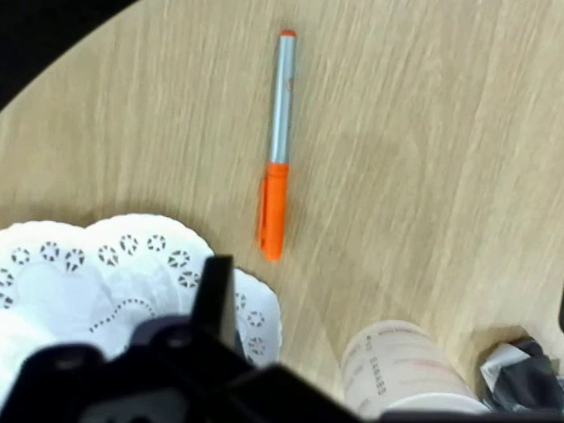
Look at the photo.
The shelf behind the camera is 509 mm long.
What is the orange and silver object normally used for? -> It is normally used for writing or drawing.
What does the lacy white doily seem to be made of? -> White paper
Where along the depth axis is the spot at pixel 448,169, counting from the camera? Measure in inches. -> Roughly 15.3 inches.
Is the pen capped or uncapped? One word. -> Capped
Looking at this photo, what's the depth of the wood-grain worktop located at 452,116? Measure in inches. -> Roughly 14.9 inches.
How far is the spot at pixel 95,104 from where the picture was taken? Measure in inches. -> 14.2 inches.
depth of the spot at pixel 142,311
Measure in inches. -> I'd say 15.9 inches.
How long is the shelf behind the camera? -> The shelf behind the camera is 509 mm long.
